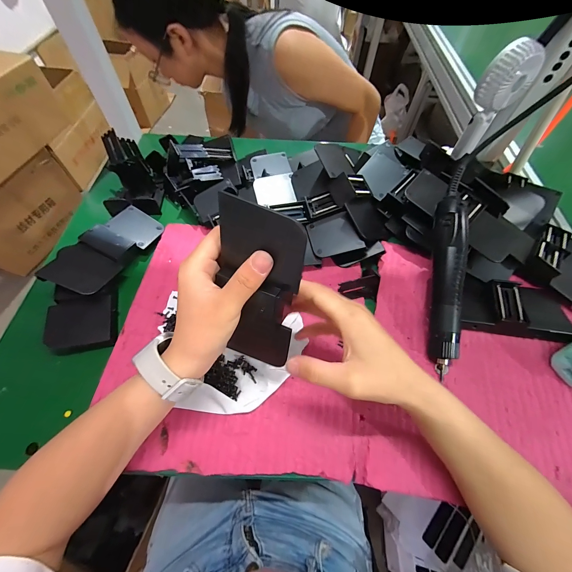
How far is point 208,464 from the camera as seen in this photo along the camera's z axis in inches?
10.85

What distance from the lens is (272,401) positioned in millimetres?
307

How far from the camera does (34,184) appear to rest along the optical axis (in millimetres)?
1201

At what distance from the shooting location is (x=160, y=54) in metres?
0.554

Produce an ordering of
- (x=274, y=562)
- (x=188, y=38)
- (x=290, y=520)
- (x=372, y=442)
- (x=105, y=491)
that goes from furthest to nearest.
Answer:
(x=188, y=38)
(x=290, y=520)
(x=274, y=562)
(x=372, y=442)
(x=105, y=491)

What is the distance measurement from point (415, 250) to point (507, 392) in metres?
0.217

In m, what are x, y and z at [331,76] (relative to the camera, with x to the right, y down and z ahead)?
(0.104, -0.474, 0.604)

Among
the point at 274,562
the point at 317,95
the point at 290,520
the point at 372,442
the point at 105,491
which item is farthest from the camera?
the point at 317,95

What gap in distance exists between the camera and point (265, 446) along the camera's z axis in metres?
0.284

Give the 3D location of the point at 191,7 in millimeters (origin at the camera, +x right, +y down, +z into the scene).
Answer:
(-186, -549, 526)

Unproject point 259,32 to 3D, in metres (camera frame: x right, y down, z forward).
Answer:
(-0.055, -0.525, 0.553)

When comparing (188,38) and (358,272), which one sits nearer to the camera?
(358,272)

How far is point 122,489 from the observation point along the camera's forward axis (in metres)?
0.829

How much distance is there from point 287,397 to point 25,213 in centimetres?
157.4

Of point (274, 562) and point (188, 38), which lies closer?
point (274, 562)

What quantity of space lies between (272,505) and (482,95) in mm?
732

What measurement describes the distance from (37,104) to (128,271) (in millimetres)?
1216

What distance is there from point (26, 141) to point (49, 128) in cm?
11.9

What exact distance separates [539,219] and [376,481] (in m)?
0.484

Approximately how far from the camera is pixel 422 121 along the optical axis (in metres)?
1.818

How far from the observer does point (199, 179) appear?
1.510ft

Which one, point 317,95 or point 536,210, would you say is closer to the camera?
point 536,210

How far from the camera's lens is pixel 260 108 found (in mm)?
676
